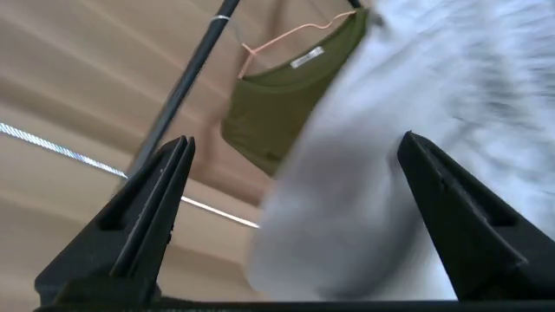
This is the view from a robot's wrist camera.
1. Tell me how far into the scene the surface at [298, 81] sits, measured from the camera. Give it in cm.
56.4 centimeters.
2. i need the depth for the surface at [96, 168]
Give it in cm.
53.6 centimeters.
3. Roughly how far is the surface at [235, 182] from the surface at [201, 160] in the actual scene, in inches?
4.3 inches.
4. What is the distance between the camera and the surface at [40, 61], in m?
0.481 meters.
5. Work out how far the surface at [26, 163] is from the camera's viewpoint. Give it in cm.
47.9 centimeters.
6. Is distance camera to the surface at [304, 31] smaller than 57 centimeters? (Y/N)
N.
